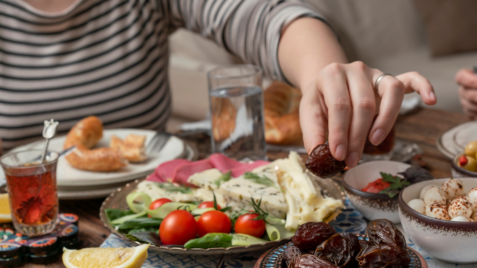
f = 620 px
<question>Along its longest axis, how long is the dark red date fruit seen at (312, 235)? No need to be exact. Answer in a sentence.</question>
<answer>Along its longest axis, the dark red date fruit seen at (312, 235) measures 4 centimeters.</answer>
<question>Longest side of the serving platter seen at (131, 187) — how long? No need to be exact. Answer in a sentence.</question>
<answer>At its longest, the serving platter seen at (131, 187) measures roughly 27 centimeters.</answer>
<question>Measure longest side of the glass of water seen at (237, 112). No need to be exact. Answer in a sentence.</question>
<answer>The span of the glass of water seen at (237, 112) along its longest direction is 13 centimeters.</answer>
<question>Find the true width of the glass of water seen at (237, 112). No need to be exact. Answer in a sentence.</question>
<answer>To grasp the glass of water seen at (237, 112), the gripper must open about 7 centimeters.</answer>
<question>i wonder if the dark red date fruit seen at (312, 235) is wider than 1 centimeter</question>
<answer>Yes</answer>
<question>Between the glass of water seen at (237, 112) and the small bowl with red paste seen at (375, 188), what's closest to the camera? Answer in a sentence.</question>
<answer>When the glass of water seen at (237, 112) and the small bowl with red paste seen at (375, 188) are compared by distance to the camera, the closer is the small bowl with red paste.</answer>
